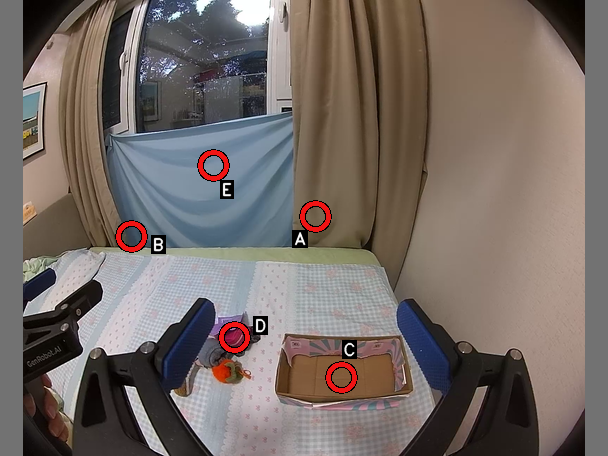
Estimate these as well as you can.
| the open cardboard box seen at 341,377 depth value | 49.0 centimetres |
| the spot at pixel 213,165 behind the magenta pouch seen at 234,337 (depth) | 46.4 centimetres |
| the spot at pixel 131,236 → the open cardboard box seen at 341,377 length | 152.3 centimetres |
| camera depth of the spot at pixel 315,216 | 98.0 centimetres |
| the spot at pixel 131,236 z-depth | 116.2 centimetres |
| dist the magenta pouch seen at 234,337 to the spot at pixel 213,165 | 85.6 centimetres |
